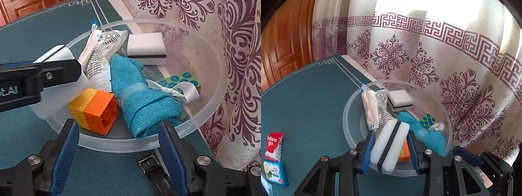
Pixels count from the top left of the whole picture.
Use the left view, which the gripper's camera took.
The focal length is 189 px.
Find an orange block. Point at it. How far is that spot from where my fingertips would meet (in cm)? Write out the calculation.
Where the fingertips would meet: pixel (119, 125), depth ≈ 12.9 cm
Orange block: pixel (96, 111), depth ≈ 17.4 cm
Forward = object depth − fingertip depth = 17.4 − 12.9 = 4.5 cm
Right of the fingertips ≈ -2.1 cm
Down from the fingertips ≈ 0.0 cm
Total distance = √(forward² + right² + down²) = √(4.5² + (-2.1)² + 0.0²) = 5.0 cm
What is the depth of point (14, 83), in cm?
7.7
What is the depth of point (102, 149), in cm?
14.3
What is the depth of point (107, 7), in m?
0.467
